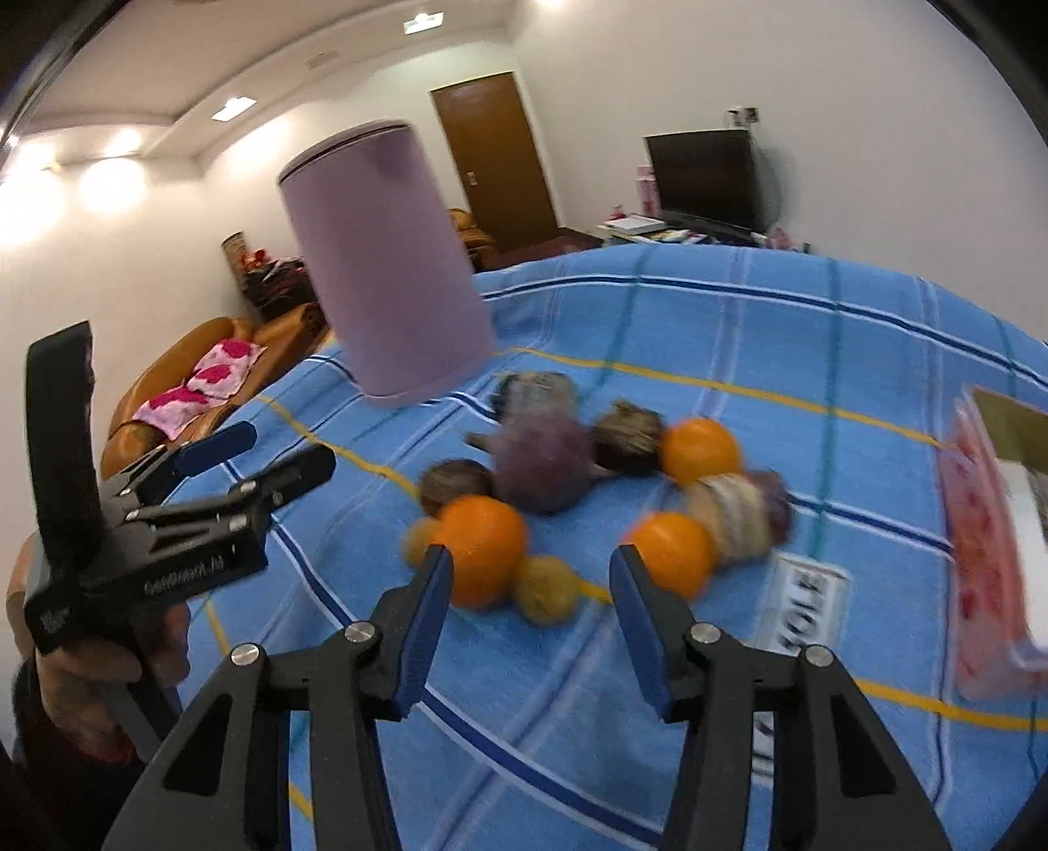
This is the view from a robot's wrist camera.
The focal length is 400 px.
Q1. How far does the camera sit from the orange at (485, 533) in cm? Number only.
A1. 14.5

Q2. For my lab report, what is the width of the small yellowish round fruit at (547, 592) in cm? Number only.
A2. 2.6

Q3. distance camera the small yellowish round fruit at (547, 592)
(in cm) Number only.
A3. 14.3

